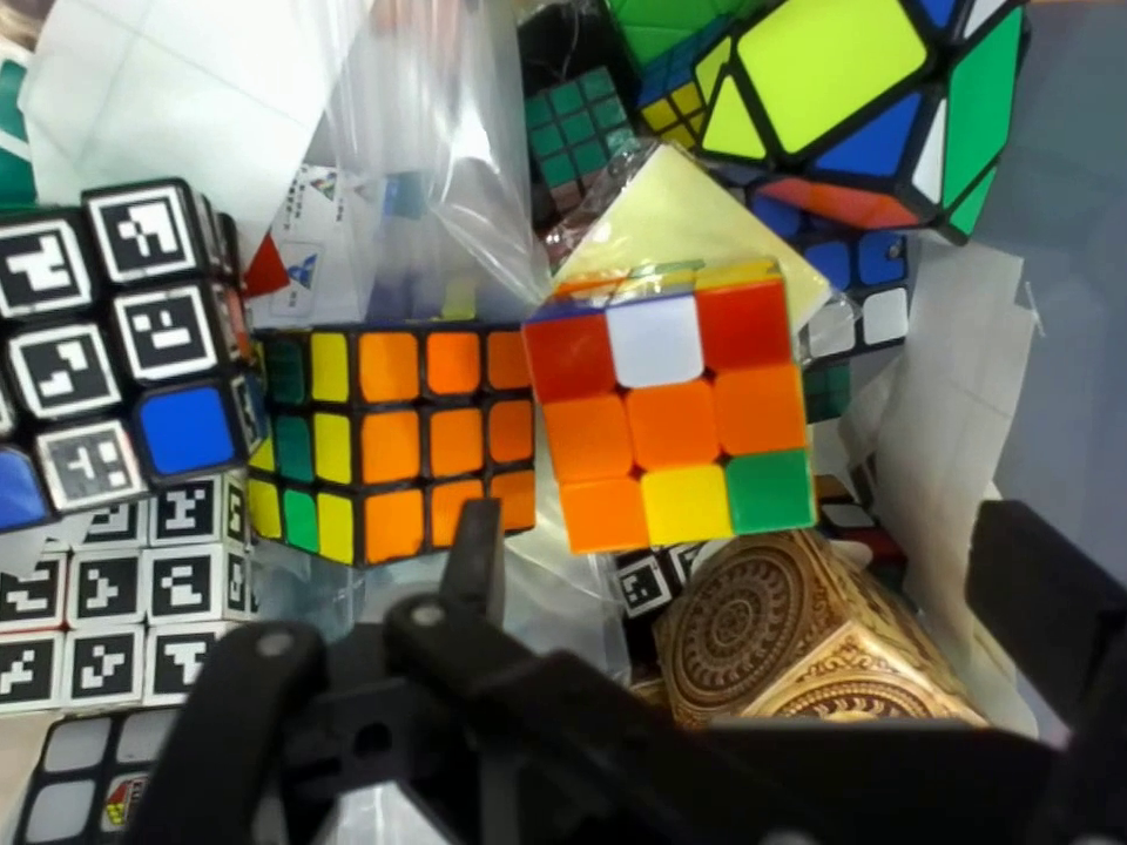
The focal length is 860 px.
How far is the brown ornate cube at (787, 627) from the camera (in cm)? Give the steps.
True size ≈ 7.6 cm
Edge pixels: (654, 628), (920, 627)
Size in the image = sqrt((920 - 654)^2 + (628 - 627)^2) = 266 px
Depth = focal length * true size / size in the image = 860 * 7.6 / 266 = 24.6 cm
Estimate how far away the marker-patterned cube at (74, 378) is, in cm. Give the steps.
True size ≈ 5.5 cm
Edge pixels: (30, 208), (108, 508)
Size in the image = sqrt((108 - 30)^2 + (508 - 208)^2) = 310 px
Depth = focal length * true size / size in the image = 860 * 5.5 / 310 = 15.3 cm
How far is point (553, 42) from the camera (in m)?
0.265
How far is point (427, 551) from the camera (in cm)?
20.1
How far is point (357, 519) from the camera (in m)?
0.190
